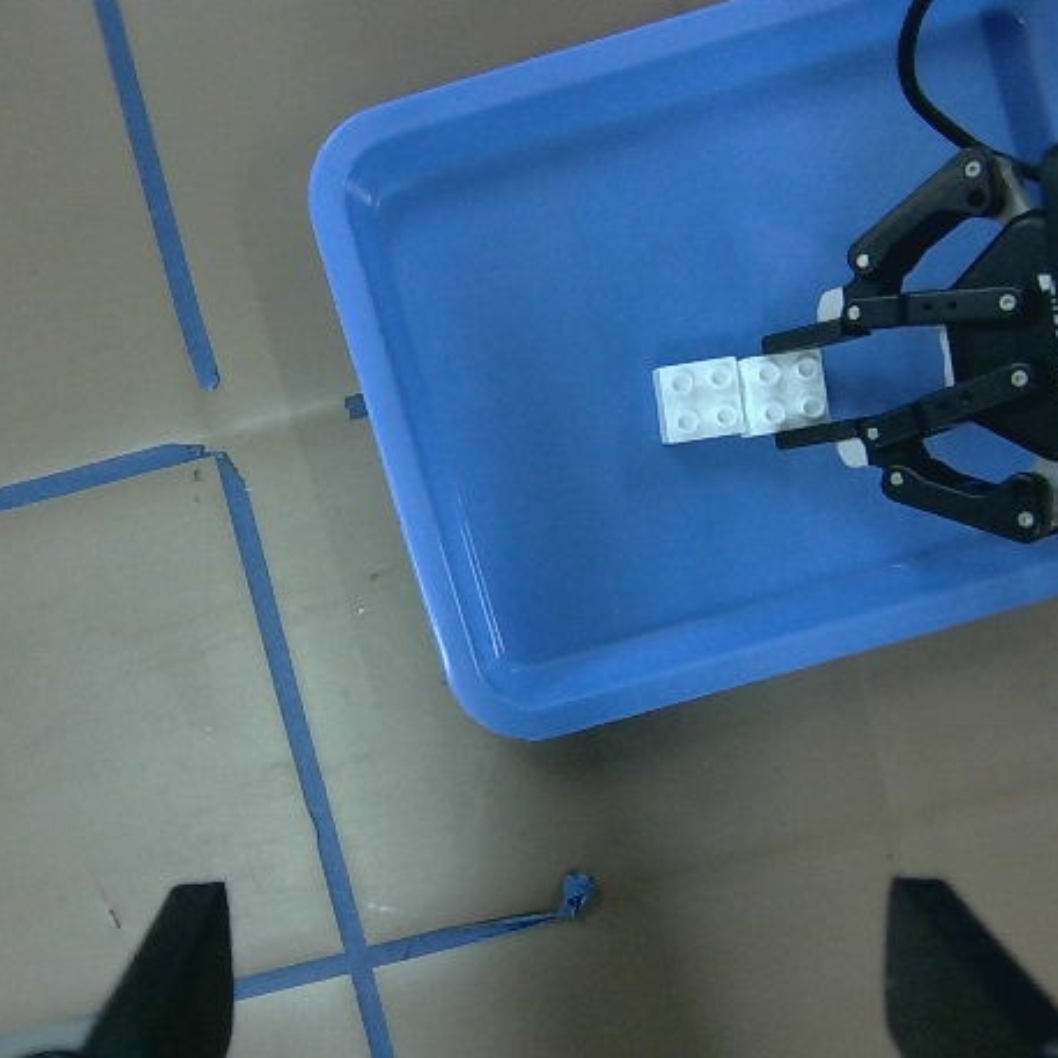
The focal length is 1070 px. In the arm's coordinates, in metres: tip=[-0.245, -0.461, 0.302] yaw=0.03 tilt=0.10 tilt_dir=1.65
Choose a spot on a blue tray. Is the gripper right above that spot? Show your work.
Blue tray: pixel (406, 526)
Spot straight below the gripper: (519, 625)
Gap right in the picture ≈ -0.046 m
Gap up in the picture ≈ 0.046 m
Picture right, in the arm's axes = (cos(yaw), sin(yaw)) = (cos(0.03), sin(0.03)) = (1.000, 0.030)
Picture up, in the arm's axes = (-sin(yaw), cos(yaw)) = (-0.030, 1.000)
Move = gap right × picture right + gap up × picture up = -0.046 × (1.000, 0.030) + 0.046 × (-0.030, 1.000) = (-0.047, 0.045) m
Target = tip + move = (-0.245, -0.461) + (-0.047, 0.045) = (-0.292, -0.416) m
Distance to move = √((-0.047)² + 0.045²) = 0.065 m
Lined up (within 0.02 m)? 0.065 ≥ 0.02, so no
